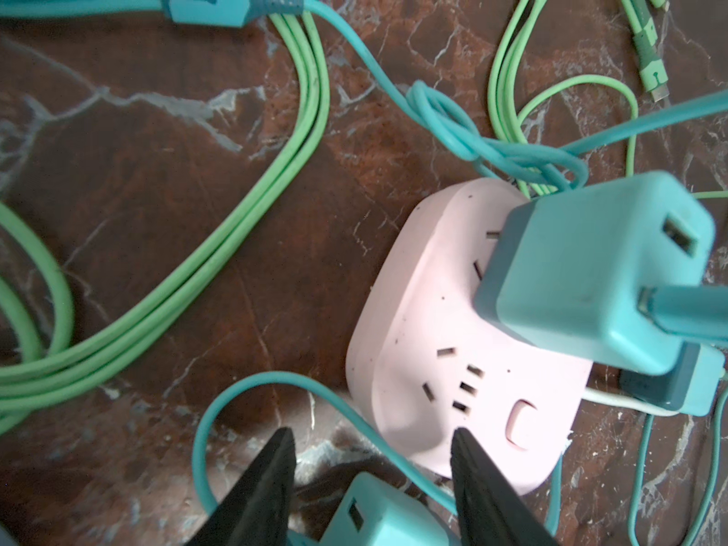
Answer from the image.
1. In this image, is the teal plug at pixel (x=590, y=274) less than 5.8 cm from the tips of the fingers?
no
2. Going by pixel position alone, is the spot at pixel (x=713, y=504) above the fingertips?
no
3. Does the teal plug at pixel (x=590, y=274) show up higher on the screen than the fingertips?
yes
